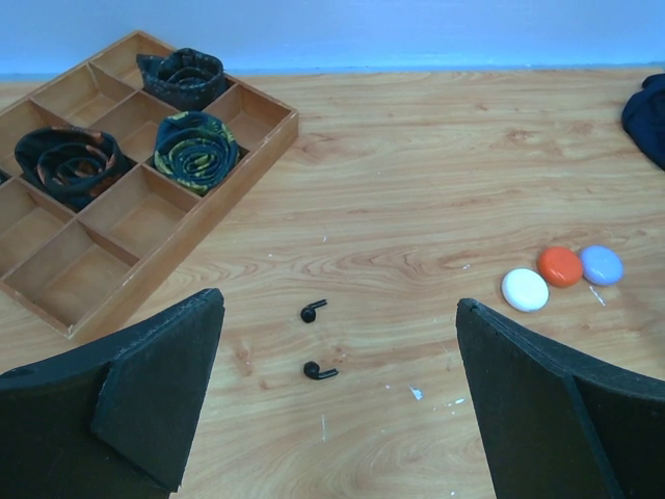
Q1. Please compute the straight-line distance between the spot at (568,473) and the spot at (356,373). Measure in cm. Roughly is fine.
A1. 32 cm.

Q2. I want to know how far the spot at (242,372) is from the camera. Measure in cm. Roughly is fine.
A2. 38 cm.

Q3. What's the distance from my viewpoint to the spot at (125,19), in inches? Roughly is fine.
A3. 21 in.

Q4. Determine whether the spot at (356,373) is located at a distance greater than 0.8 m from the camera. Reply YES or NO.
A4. NO.

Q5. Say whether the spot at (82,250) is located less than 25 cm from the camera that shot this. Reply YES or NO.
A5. NO.

